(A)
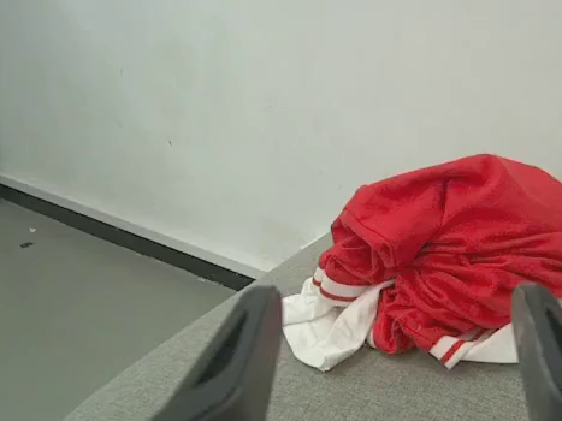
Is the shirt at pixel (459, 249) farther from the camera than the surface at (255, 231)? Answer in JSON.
{"value": false}

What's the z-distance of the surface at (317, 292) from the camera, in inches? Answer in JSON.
{"value_in": 15.2}

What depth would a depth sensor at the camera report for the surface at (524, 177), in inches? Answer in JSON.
{"value_in": 14.4}

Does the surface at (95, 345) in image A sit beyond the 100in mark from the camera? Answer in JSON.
{"value": false}

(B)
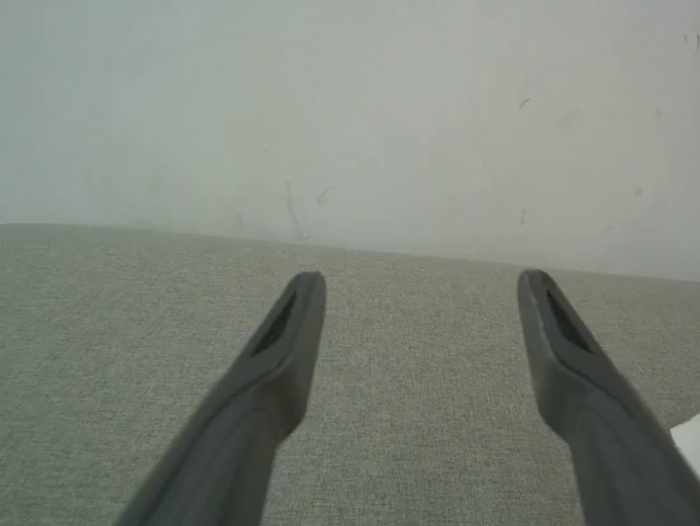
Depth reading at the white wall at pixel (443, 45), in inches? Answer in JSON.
{"value_in": 18.2}

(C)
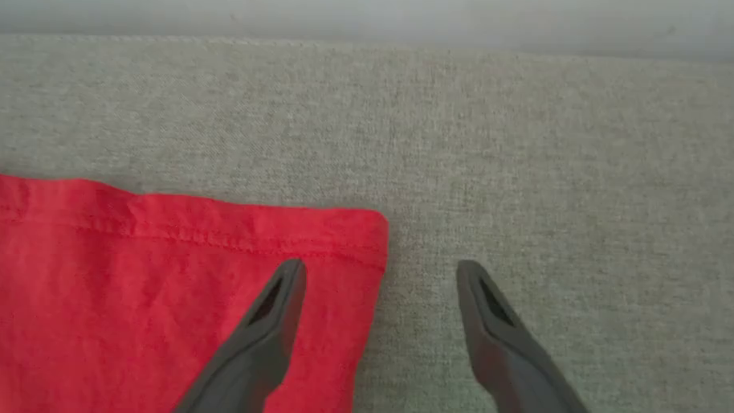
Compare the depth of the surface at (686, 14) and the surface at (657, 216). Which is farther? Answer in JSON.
{"value": "surface at (686, 14)"}

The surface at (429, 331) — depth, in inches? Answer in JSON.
{"value_in": 5.4}

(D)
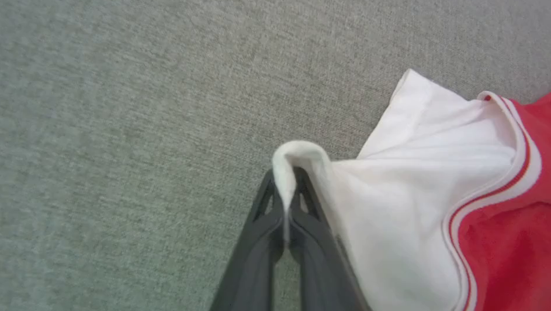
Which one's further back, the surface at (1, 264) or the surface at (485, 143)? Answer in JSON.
{"value": "surface at (485, 143)"}

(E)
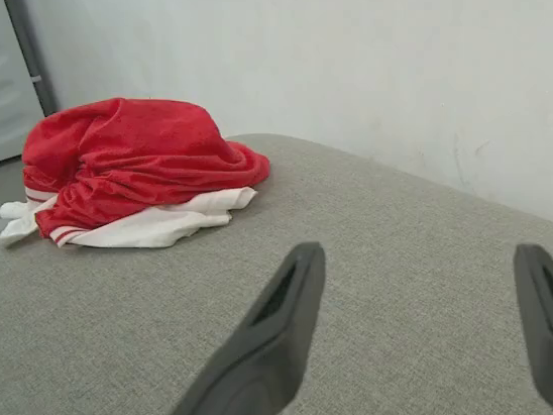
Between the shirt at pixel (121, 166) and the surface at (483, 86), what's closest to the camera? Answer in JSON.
{"value": "shirt at pixel (121, 166)"}

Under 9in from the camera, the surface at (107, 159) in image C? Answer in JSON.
{"value": true}

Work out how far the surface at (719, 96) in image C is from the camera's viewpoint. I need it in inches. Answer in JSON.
{"value_in": 7.1}

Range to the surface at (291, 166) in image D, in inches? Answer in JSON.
{"value_in": 3.6}

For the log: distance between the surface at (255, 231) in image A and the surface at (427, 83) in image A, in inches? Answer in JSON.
{"value_in": 17.8}

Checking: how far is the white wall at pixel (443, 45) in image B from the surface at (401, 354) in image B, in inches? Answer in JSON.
{"value_in": 12.5}

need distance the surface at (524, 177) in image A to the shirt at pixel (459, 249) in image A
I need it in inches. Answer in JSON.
{"value_in": 3.0}

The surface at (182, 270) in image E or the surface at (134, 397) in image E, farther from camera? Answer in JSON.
{"value": "surface at (182, 270) in image E"}

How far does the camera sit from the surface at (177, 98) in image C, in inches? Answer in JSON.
{"value_in": 7.3}

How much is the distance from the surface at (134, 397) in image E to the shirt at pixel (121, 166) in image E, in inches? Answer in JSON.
{"value_in": 8.0}

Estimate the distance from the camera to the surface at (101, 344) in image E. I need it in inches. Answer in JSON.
{"value_in": 13.9}

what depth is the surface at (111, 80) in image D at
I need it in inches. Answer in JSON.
{"value_in": 4.3}

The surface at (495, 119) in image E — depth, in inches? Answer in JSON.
{"value_in": 22.0}

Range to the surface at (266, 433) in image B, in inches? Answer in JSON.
{"value_in": 3.2}

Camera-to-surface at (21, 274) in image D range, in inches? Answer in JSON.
{"value_in": 3.9}

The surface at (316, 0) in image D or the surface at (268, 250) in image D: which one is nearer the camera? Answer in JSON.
{"value": "surface at (268, 250) in image D"}

